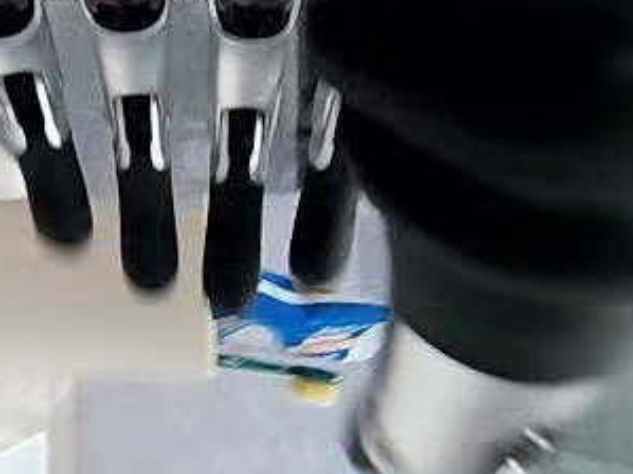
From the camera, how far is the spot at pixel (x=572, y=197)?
3 inches
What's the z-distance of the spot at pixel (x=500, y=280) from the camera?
4 inches
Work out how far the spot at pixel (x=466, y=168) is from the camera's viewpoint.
3 inches
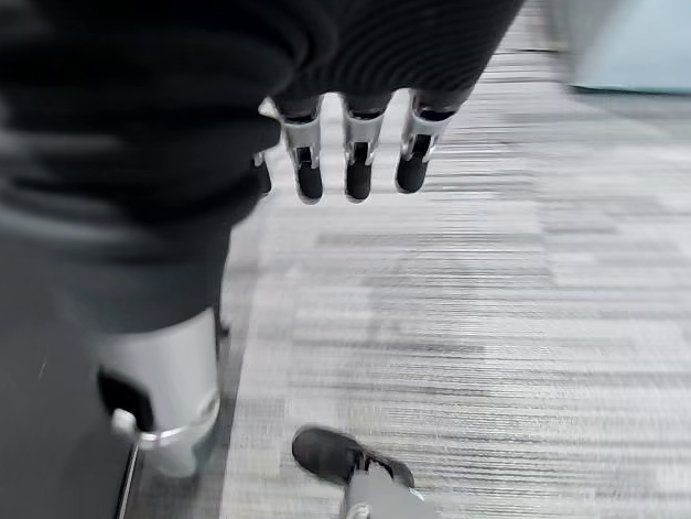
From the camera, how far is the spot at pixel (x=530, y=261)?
25 inches
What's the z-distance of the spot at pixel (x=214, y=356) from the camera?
7 inches
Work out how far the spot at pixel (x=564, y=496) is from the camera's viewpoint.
19 inches
